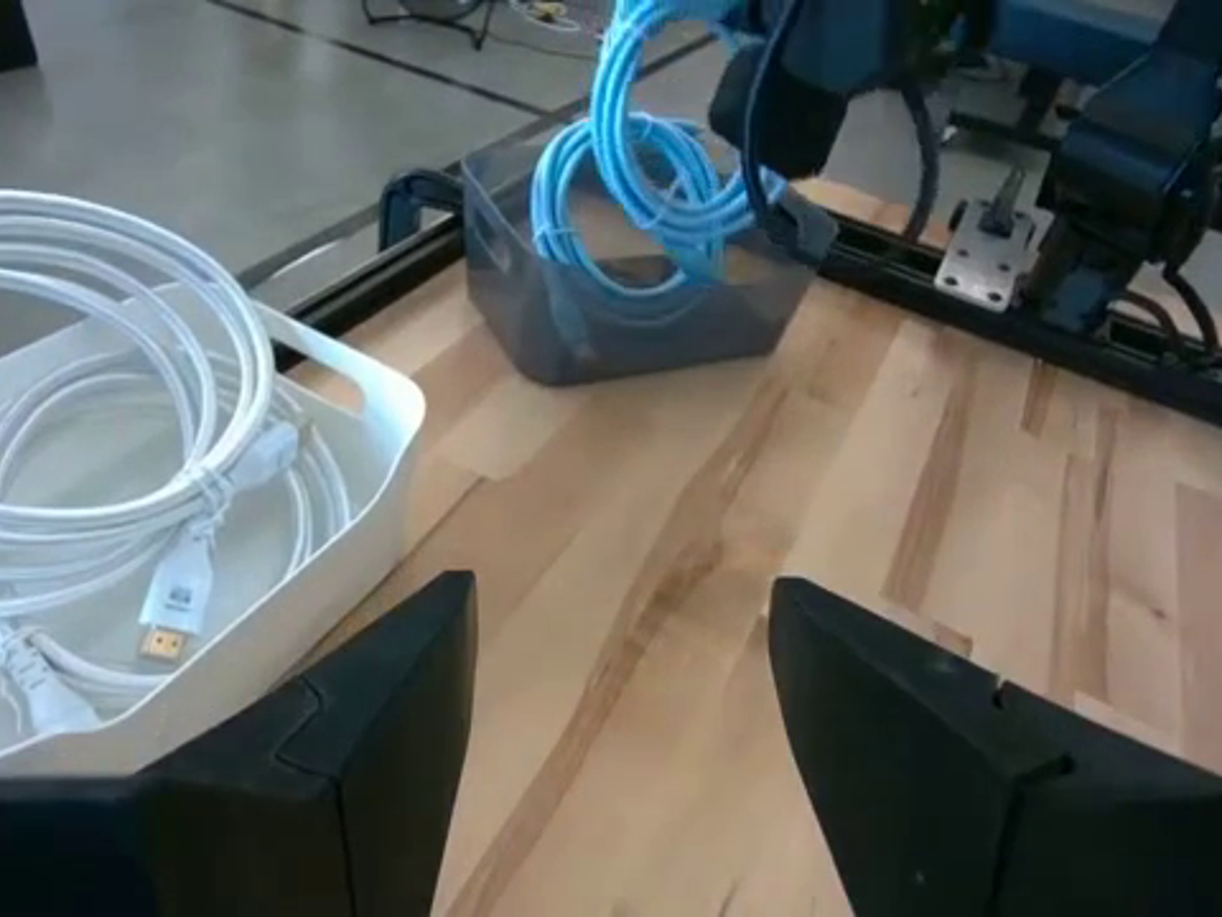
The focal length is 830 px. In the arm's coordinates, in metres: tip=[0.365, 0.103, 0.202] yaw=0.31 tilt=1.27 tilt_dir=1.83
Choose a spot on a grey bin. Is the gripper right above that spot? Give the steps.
Grey bin: at (617, 268)
Spot straight below the gripper: below the picture
Offset right in the picture ≈ 0.041 m
Offset up in the picture ≈ 0.351 m
Picture right, in the arm's axes = (cos(yaw), sin(yaw)) = (cos(0.31), sin(0.31)) = (0.952, 0.305)
Picture up, in the arm's axes = (-sin(yaw), cos(yaw)) = (-0.305, 0.952)
Move = offset right × picture right + offset up × picture up = 0.041 × (0.952, 0.305) + 0.351 × (-0.305, 0.952) = (-0.068, 0.347) m
Target = tip + move = (0.365, 0.103) + (-0.068, 0.347) = (0.297, 0.450) m
Distance to move = √((-0.068)² + 0.347²) = 0.354 m
Lined up (within 0.02 m)? 0.354 ≥ 0.02, so no
